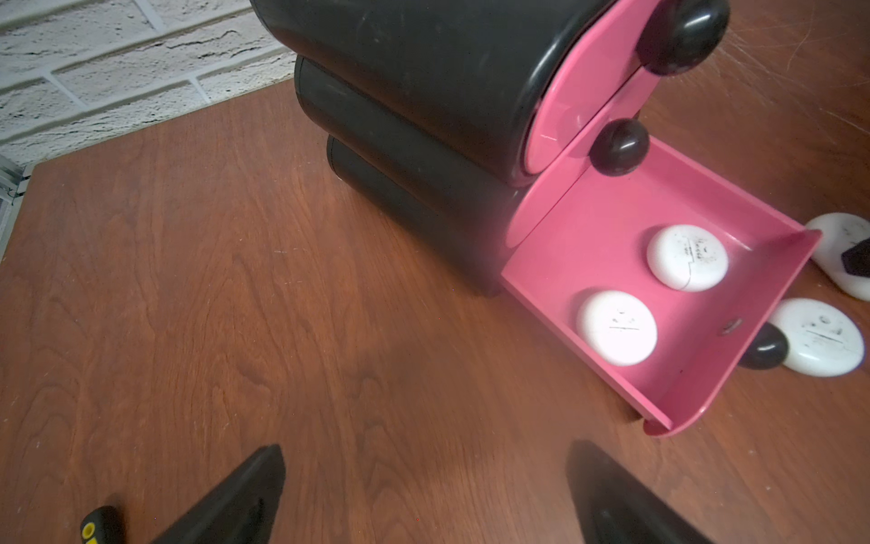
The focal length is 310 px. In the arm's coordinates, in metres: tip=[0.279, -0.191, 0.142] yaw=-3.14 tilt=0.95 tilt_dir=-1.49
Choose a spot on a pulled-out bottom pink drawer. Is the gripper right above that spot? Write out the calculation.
Pulled-out bottom pink drawer: at (581, 254)
Spot straight below the gripper: (448, 449)
Gap right in the picture ~ 0.115 m
Gap up in the picture ~ 0.135 m
Picture right, in the arm's axes = (cos(yaw), sin(yaw)) = (cos(-3.14), sin(-3.14)) = (-1.000, -0.002)
Picture up, in the arm's axes = (-sin(yaw), cos(yaw)) = (0.002, -1.000)
Move = gap right * picture right + gap up * picture up = 0.115 * (-1.000, -0.002) + 0.135 * (0.002, -1.000) = (-0.115, -0.135) m
Goal = tip + move = (0.279, -0.191) + (-0.115, -0.135) = (0.164, -0.326) m
Length of the move = sqrt((-0.115)**2 + (-0.135)**2) = 0.177 m
Lined up (within 0.02 m)? 0.177 >= 0.02, so no
